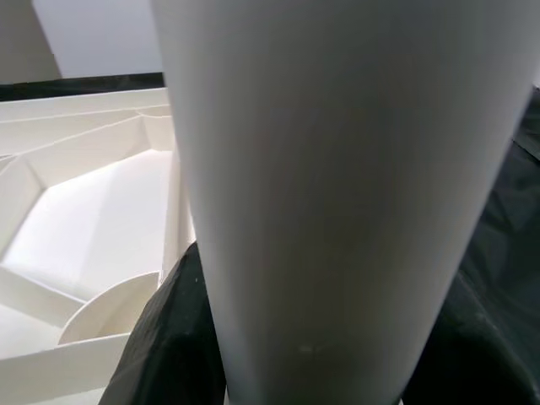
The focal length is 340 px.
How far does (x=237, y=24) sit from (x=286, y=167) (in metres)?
0.018

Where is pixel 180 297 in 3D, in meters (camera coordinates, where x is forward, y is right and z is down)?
(0.061, -0.016, 0.018)

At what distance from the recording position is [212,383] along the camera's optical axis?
0.201 ft

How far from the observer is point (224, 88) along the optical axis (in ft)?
0.143

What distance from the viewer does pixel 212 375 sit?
0.200 feet

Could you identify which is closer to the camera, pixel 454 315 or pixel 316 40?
pixel 316 40

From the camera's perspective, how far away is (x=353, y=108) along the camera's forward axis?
1.61 inches

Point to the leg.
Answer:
(337, 194)

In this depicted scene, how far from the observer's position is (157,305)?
60mm

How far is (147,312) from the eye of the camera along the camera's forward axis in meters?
0.061

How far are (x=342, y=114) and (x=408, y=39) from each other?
0.010 meters

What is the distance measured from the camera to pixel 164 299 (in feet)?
0.200

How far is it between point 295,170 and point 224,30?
19 millimetres

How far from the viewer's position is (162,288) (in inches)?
2.55

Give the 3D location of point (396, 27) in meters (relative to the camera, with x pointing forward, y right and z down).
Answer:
(0.036, 0.014, -0.018)

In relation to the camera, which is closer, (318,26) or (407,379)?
(318,26)
